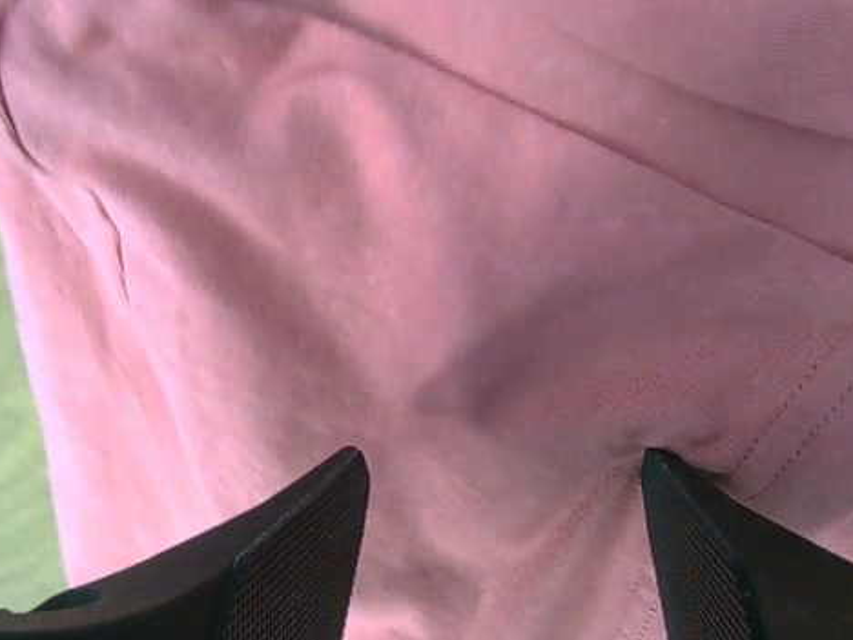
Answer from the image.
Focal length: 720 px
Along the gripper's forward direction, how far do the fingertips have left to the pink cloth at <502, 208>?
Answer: ~29mm
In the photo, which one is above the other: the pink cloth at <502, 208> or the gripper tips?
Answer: the pink cloth at <502, 208>
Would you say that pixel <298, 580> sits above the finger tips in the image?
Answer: no
